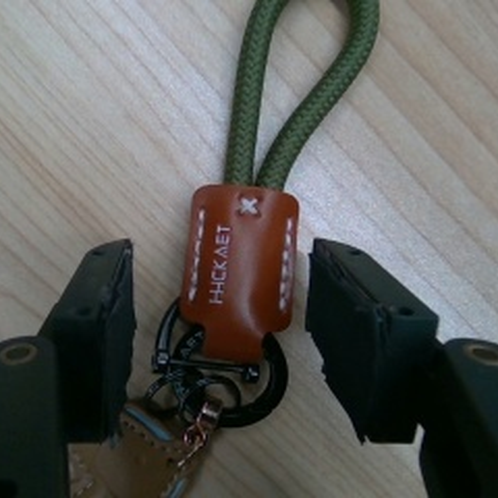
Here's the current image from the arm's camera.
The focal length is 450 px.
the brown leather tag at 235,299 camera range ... 10.0 cm
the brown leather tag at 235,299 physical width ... 2.5 cm
